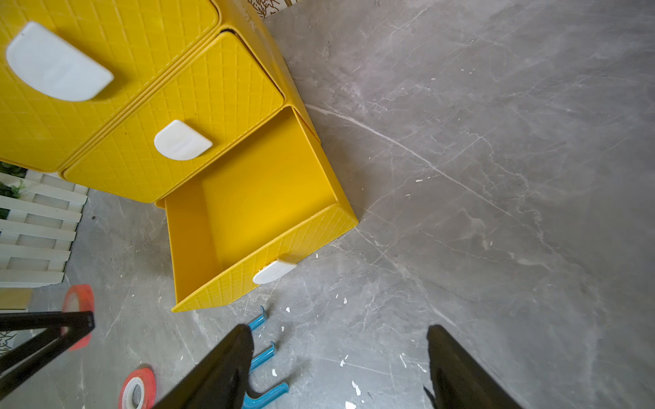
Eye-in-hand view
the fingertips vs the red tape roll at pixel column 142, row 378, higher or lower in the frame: higher
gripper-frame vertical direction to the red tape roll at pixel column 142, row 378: down
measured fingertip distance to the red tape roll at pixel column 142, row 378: 33.3 centimeters
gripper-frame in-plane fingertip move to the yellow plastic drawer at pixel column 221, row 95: 9.6 centimeters left, then 7.9 centimeters up
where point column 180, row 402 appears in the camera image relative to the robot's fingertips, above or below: below
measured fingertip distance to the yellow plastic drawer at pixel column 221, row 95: 19.1 centimeters
